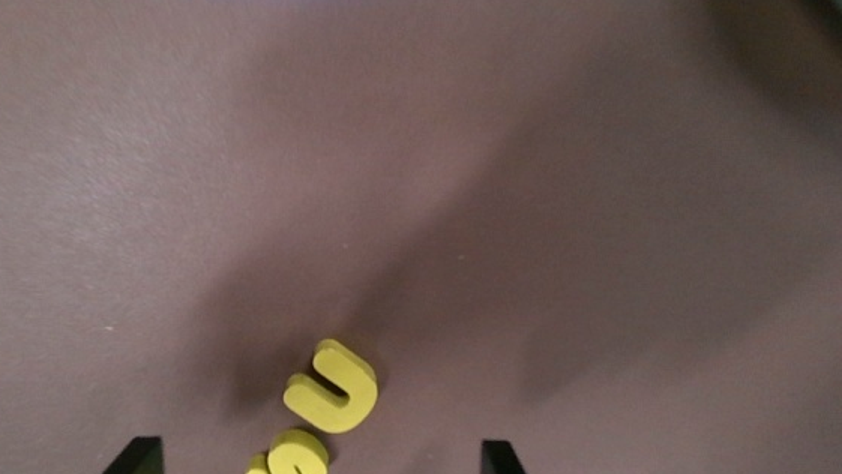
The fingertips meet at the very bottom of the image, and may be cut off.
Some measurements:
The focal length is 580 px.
1. find the forward offset of the yellow letter @ <329, 411> from the fingertips along the gripper's pointing direction
Roughly 1.1 centimetres.
2. If the end effector should aim straight at the yellow letter @ <329, 411>, what in-plane move is needed?
About 0.0 centimetres right and 0.9 centimetres up.
